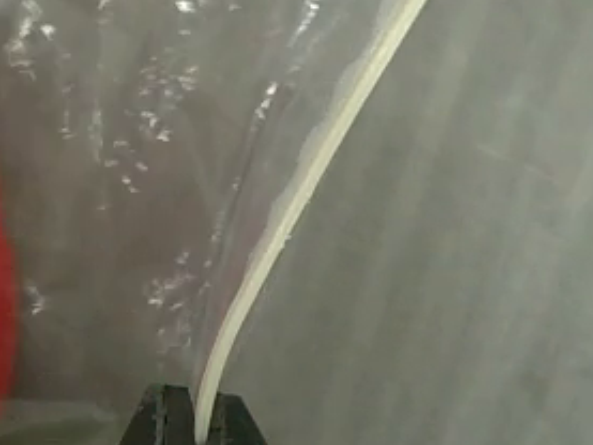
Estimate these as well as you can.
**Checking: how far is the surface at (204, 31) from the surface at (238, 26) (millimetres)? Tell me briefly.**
Close to 6 millimeters.

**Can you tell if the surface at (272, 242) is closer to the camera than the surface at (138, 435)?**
no

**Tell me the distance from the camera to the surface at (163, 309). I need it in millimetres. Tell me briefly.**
About 154 millimeters.

